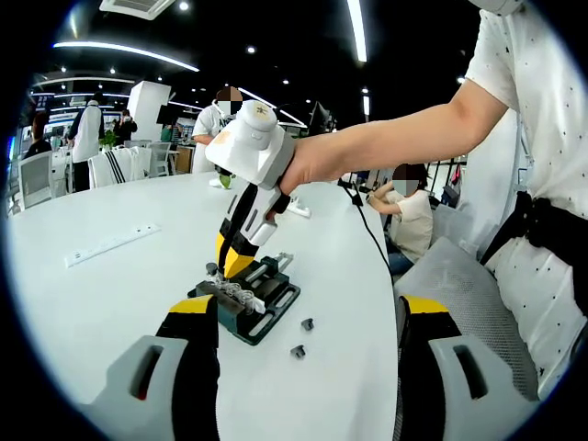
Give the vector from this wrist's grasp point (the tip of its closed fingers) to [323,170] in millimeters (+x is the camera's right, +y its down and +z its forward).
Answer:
(19, -109, 97)

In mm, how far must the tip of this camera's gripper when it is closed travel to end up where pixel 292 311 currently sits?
198

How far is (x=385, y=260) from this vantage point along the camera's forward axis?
529 mm

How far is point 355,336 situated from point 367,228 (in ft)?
1.898

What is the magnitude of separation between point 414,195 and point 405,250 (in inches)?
14.46

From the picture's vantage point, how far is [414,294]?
0.326 metres

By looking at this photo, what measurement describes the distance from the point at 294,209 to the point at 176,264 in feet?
1.686

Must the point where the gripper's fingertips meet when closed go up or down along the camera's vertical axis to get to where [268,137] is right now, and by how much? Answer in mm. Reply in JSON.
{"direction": "up", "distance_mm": 131}

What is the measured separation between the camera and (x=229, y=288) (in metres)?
0.238

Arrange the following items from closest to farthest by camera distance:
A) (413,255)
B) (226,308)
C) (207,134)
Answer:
(226,308)
(413,255)
(207,134)

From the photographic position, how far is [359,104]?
160.92 inches

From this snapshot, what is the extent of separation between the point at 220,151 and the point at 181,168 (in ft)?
14.998

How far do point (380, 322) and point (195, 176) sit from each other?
1190 millimetres

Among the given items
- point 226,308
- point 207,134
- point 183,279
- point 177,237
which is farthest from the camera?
point 207,134

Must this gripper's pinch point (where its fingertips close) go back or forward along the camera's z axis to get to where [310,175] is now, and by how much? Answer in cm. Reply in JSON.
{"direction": "forward", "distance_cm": 9.5}

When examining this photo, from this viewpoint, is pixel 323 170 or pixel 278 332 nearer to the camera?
pixel 323 170

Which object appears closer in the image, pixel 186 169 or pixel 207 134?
pixel 207 134

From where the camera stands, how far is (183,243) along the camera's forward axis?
1.259 feet

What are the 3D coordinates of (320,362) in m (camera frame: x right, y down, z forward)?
(0.022, 0.193, 0.200)

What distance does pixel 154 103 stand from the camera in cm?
336.9

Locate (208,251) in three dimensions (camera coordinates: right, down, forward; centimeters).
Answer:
(-21.4, 8.0, 39.0)

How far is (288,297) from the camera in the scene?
316 mm

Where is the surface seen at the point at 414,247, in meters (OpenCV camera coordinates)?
(0.729, 0.210, 1.109)

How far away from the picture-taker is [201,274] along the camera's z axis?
314 mm

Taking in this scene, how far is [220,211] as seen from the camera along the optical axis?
2.053 ft

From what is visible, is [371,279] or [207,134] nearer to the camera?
[371,279]

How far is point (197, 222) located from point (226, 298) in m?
0.359
